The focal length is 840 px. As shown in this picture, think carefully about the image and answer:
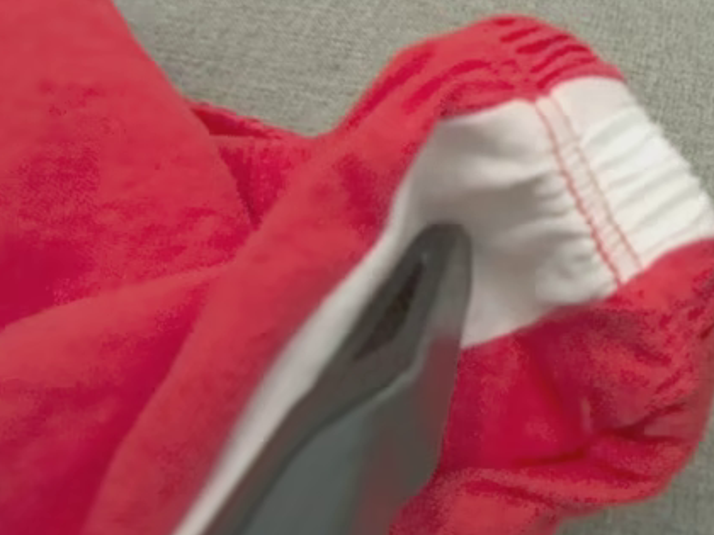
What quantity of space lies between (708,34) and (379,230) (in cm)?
12.4

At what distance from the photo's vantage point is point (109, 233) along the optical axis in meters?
0.129

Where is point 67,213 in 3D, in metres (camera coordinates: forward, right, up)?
(0.130, -0.038, 0.008)

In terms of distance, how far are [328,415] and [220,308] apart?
0.026 metres

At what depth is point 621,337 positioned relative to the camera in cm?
9.8

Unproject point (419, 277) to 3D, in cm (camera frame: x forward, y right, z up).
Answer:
(9.9, 0.7, -0.1)

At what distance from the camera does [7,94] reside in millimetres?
135

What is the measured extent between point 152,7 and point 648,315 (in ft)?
0.524

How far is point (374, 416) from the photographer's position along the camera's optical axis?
0.269 ft

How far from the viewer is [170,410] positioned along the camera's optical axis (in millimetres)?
103

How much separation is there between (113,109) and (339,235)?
0.165ft

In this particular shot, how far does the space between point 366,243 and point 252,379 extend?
0.064 ft

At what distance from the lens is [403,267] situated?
10.1 centimetres

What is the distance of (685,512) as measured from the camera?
126 mm

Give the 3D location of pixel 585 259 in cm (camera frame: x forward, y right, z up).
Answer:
(9.7, 2.7, 0.1)

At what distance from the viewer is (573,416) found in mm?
106

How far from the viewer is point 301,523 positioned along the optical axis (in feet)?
0.243
